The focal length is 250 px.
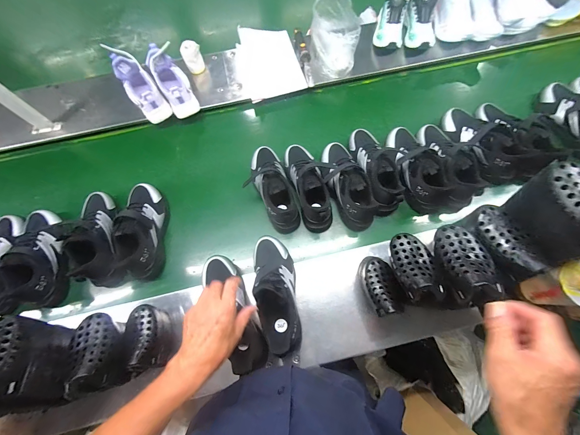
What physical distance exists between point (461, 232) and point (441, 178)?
22.7 cm

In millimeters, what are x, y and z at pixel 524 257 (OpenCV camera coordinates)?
(406, 69, 428)

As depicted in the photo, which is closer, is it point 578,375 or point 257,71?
point 578,375

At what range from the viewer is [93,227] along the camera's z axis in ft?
2.00

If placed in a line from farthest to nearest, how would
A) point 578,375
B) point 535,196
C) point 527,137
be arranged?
point 527,137 → point 535,196 → point 578,375

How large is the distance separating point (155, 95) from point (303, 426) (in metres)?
0.84

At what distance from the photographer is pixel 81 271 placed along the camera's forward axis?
22.39 inches

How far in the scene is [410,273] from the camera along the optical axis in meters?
0.45

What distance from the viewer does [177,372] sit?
32.9 cm

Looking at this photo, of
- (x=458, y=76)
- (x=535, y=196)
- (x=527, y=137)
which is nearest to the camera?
(x=535, y=196)

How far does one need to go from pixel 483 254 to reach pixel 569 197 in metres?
0.15

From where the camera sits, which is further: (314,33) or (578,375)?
(314,33)

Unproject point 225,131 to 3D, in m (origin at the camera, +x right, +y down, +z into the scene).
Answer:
(-0.207, -0.278, 0.794)

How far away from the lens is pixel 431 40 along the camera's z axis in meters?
0.80

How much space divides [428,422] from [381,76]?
1.18 meters

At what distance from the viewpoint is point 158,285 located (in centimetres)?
65.2

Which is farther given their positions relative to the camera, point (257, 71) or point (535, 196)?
point (257, 71)

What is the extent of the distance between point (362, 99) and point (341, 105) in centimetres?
7.1

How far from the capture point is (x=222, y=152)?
0.79 meters

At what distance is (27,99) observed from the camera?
730 millimetres

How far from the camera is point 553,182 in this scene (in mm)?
418

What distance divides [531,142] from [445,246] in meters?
0.51

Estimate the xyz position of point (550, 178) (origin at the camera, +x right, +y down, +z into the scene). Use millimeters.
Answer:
(444, -67, 421)
